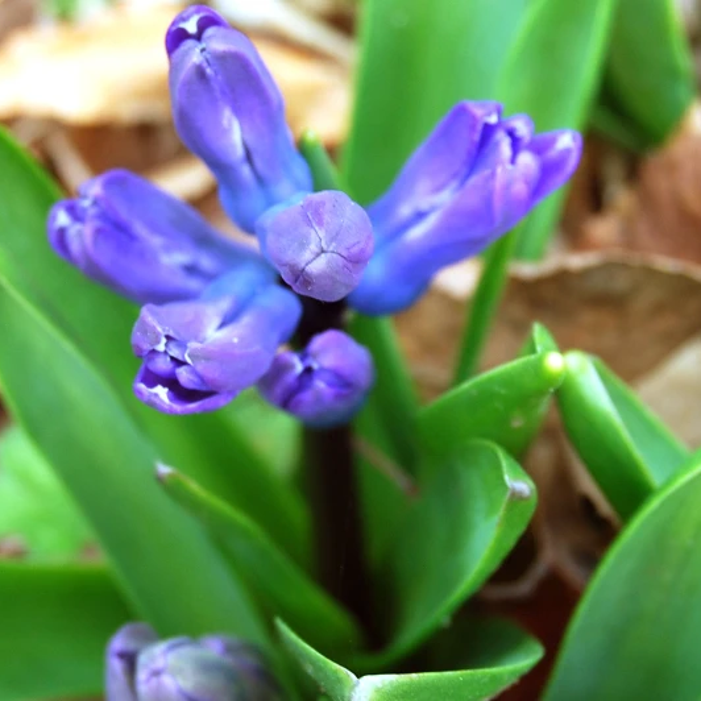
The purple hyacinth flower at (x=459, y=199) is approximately 15 millimetres in width.
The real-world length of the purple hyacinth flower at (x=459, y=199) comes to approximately 35 millimetres.
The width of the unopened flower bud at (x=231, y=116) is 13 millimetres.
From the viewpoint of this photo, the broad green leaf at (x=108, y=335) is 247 millimetres away.
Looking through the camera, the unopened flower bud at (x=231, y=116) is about 201 millimetres away.
